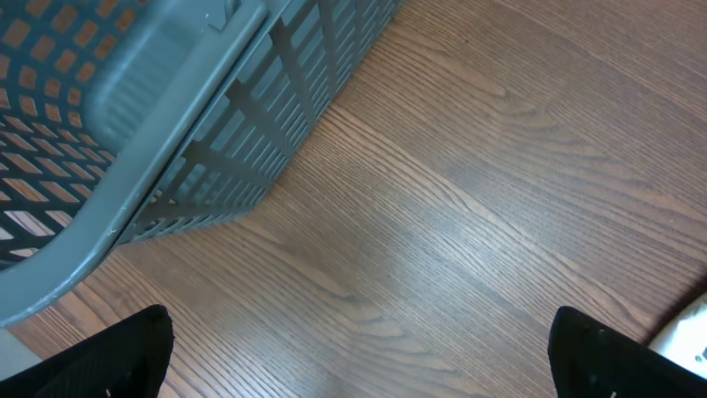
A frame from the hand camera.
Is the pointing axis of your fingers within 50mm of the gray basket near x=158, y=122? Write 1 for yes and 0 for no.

0

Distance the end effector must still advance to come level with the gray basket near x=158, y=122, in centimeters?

approximately 7cm

